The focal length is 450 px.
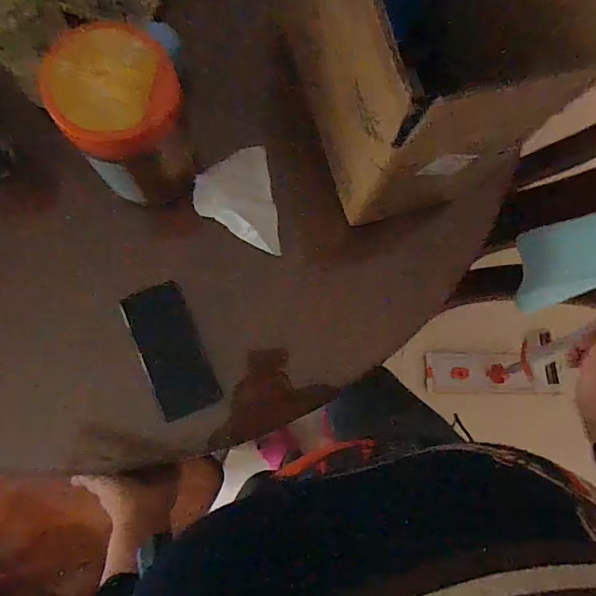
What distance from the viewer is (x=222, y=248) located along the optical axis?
0.600 meters

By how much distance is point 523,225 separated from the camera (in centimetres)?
80.7

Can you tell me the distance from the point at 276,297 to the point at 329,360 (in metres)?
0.117

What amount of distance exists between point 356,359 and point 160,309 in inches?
10.93

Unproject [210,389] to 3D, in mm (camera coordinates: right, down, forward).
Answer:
(-115, 121, 591)

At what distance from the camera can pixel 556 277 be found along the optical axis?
0.653 metres

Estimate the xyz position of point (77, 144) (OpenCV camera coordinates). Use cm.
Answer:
(-22.6, -15.7, 46.0)

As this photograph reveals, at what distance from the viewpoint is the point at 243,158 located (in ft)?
2.004

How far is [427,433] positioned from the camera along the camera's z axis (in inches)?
31.73

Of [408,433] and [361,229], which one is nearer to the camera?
[361,229]

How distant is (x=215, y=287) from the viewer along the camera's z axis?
601 millimetres

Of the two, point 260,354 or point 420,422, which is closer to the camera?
point 260,354

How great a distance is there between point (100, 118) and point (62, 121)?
0.120 ft

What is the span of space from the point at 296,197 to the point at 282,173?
1.62 inches

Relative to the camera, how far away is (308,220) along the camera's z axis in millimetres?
620

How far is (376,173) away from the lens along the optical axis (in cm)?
61.3

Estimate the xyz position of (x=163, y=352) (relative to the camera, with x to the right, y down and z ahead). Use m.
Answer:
(-0.175, 0.071, 0.584)

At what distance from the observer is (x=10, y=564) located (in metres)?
0.867

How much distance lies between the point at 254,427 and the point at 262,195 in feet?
1.013

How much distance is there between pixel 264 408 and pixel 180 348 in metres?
0.137

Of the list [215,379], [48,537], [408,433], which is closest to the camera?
[215,379]

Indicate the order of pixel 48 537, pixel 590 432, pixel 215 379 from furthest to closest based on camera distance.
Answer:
1. pixel 48 537
2. pixel 215 379
3. pixel 590 432
